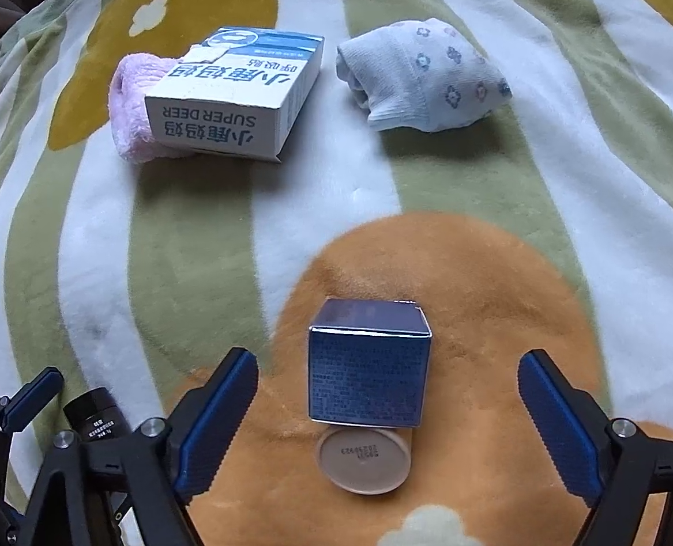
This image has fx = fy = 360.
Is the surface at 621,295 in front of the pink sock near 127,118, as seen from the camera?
Yes

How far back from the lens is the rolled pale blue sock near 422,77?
Approximately 12.7 cm

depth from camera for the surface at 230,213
Approximately 15.7 cm

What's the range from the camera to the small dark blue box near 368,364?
Approximately 10.5 cm

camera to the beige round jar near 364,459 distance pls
Approximately 11.4 cm

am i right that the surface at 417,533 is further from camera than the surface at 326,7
No

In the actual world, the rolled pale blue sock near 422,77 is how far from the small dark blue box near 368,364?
Approximately 11.4 cm

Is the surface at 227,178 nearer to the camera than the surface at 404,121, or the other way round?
The surface at 404,121

